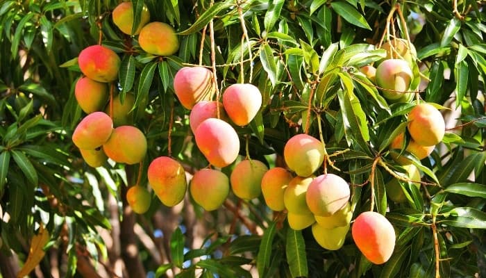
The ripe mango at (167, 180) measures 0.07 m across.
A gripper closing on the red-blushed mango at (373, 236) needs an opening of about 0.07 m.
